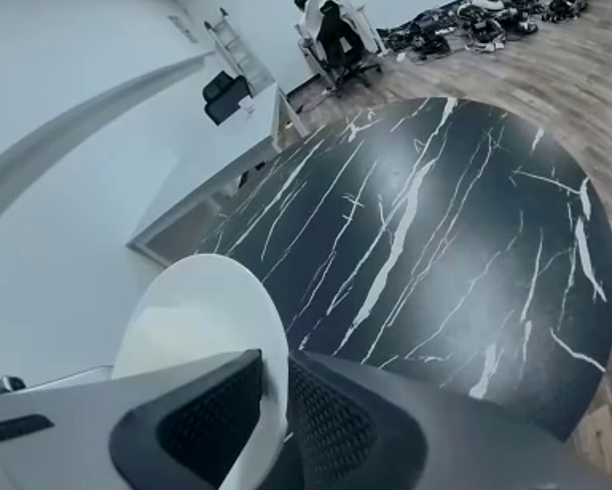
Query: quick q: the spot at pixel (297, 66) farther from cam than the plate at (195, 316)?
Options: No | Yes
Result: Yes
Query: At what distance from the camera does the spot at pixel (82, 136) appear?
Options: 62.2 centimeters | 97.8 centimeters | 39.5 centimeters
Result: 97.8 centimeters
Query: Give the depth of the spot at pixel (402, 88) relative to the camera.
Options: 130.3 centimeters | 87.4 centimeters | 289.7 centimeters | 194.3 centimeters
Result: 194.3 centimeters
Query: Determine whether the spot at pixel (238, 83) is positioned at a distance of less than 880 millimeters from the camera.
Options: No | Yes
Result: No
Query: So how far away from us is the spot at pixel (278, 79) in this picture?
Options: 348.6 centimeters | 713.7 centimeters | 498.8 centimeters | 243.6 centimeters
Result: 348.6 centimeters
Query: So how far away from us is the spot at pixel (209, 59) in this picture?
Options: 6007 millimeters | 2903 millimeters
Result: 2903 millimeters
